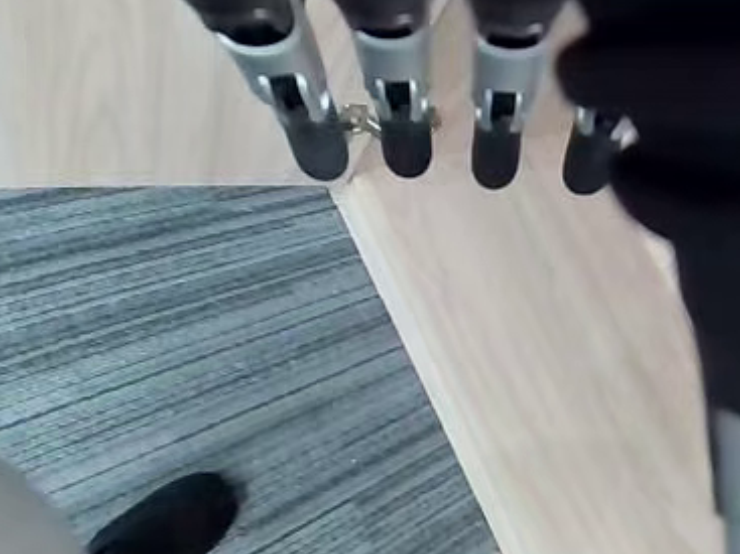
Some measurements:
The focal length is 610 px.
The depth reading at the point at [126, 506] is 22.1 in.
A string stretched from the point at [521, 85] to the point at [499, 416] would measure 20.4 in.
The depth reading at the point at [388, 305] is 27.0 in.
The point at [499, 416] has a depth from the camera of 23.6 in.
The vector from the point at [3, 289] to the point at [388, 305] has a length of 13.4 in.
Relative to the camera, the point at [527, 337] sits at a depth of 25.2 in.
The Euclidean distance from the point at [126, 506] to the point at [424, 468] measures 10.6 in.
